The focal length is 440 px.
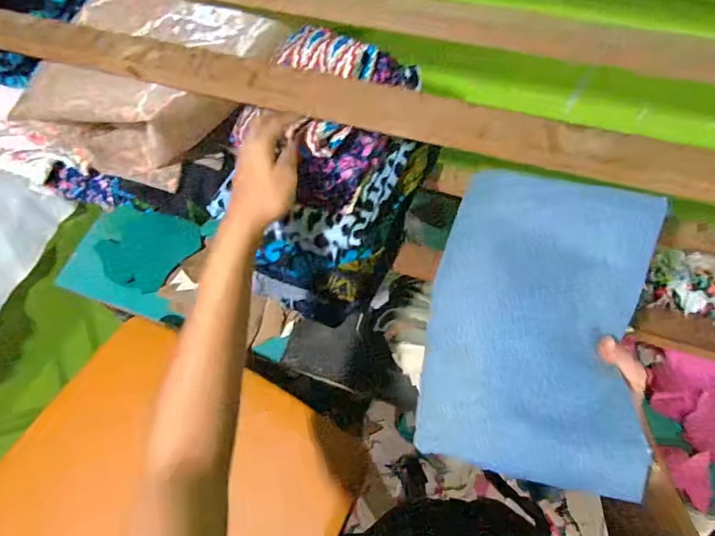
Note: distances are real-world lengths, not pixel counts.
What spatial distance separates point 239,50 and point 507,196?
37.6 cm

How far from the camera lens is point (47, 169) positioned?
608mm

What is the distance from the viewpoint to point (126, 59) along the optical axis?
44.7cm

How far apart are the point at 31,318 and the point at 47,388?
7.43 inches

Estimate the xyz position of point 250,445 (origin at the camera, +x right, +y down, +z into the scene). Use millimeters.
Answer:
(-152, 252, 615)

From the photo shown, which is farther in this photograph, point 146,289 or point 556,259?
point 146,289

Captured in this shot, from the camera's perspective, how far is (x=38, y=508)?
0.792m

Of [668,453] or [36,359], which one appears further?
[36,359]

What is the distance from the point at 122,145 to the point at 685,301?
34.23 inches

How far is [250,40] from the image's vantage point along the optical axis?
1.874 feet

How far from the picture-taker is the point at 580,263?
0.406 metres

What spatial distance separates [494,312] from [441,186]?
0.331 m

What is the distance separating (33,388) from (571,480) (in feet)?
3.843

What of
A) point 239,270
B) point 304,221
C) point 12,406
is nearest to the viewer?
point 239,270

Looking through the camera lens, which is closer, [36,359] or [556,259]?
[556,259]

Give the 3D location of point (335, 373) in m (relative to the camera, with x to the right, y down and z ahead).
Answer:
(-0.038, 0.186, 0.768)

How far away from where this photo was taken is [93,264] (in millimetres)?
918

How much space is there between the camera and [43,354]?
3.412 ft

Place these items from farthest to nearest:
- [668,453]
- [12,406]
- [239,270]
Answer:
[12,406], [668,453], [239,270]

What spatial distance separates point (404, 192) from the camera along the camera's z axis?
577mm

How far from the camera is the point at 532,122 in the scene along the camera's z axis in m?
0.386

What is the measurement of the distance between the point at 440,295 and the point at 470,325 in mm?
39

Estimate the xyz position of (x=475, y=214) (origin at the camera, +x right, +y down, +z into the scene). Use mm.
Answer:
(116, -52, 446)
